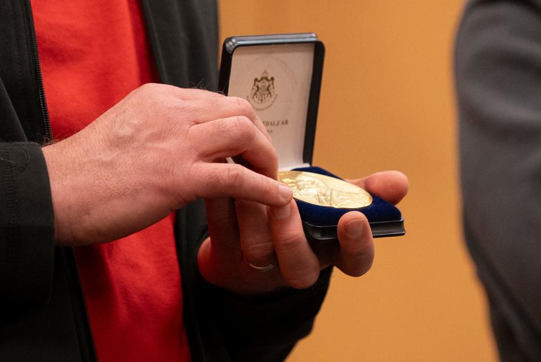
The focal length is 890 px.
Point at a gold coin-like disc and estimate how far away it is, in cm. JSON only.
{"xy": [325, 190], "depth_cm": 55.4}
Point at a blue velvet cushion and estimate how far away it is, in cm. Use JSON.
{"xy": [336, 213], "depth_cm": 50.7}
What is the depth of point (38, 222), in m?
0.435
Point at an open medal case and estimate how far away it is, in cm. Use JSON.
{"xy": [293, 116], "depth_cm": 60.9}
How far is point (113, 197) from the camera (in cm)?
45.1
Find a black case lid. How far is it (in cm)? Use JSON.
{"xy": [313, 85], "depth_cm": 59.9}
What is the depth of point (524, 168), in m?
0.398
